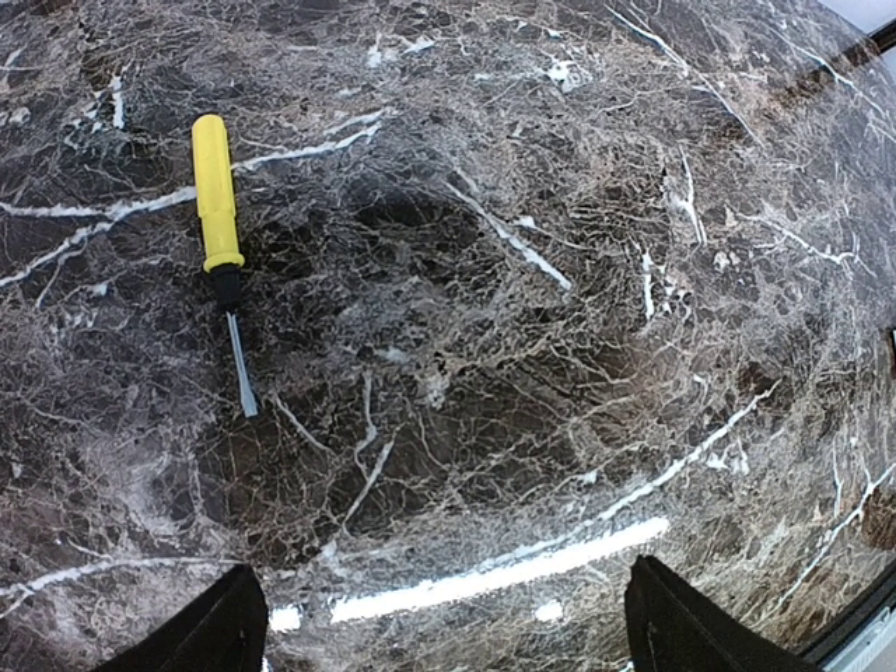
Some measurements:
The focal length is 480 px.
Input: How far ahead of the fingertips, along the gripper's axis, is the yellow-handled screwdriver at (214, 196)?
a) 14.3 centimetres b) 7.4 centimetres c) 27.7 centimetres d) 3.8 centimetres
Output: a)
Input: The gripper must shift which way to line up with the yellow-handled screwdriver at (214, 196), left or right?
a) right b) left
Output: b)
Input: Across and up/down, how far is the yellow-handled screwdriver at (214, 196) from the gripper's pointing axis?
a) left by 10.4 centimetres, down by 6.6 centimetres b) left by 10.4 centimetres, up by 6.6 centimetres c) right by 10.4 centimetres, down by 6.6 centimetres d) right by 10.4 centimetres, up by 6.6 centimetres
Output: b)
